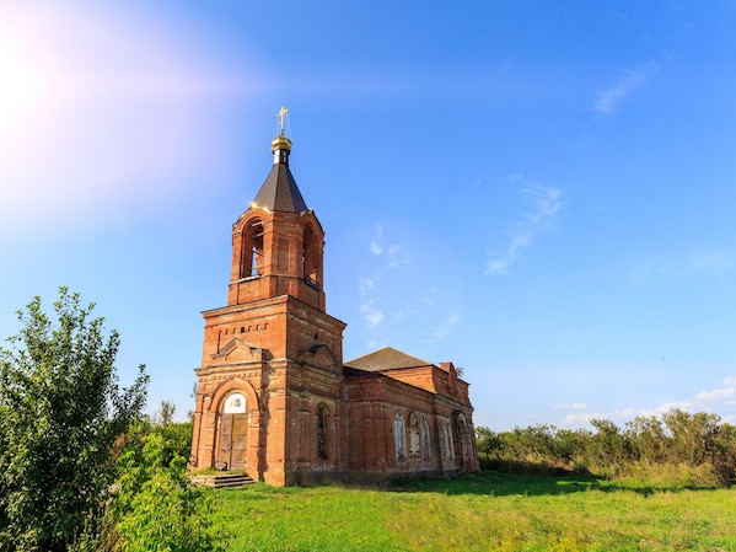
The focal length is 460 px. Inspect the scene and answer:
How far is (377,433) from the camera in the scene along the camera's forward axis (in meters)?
21.6

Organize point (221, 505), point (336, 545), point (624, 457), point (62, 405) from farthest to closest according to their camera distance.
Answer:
point (624, 457) > point (221, 505) > point (336, 545) > point (62, 405)

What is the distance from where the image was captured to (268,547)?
27.3 feet

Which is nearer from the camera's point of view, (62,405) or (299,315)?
(62,405)

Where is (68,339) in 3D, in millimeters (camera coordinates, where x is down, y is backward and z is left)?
(795, -5599, 3716)

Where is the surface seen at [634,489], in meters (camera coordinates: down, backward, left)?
(10.51, -22.62, -13.08)

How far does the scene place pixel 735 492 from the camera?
22.7 metres

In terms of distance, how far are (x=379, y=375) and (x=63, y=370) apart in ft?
58.8

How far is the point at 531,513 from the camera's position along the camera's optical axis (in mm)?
13453

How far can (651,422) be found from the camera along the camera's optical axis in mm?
33973

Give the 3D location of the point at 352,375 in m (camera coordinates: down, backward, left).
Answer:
(4.91, -22.46, 0.80)

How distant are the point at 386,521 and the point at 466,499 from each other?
6.46m

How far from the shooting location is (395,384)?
23755 millimetres

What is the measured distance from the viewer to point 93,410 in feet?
18.2

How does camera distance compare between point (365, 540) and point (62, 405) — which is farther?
point (365, 540)

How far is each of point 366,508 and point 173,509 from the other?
9.14 m

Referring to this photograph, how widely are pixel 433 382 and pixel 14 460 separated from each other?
2550cm

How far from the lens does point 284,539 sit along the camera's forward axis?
9035 mm

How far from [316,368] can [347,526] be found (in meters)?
9.42

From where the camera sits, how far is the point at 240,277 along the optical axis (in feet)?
67.5

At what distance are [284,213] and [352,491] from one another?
11927 millimetres

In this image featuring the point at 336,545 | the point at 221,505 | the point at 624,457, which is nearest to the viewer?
the point at 336,545

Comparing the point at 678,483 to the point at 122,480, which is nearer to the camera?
the point at 122,480
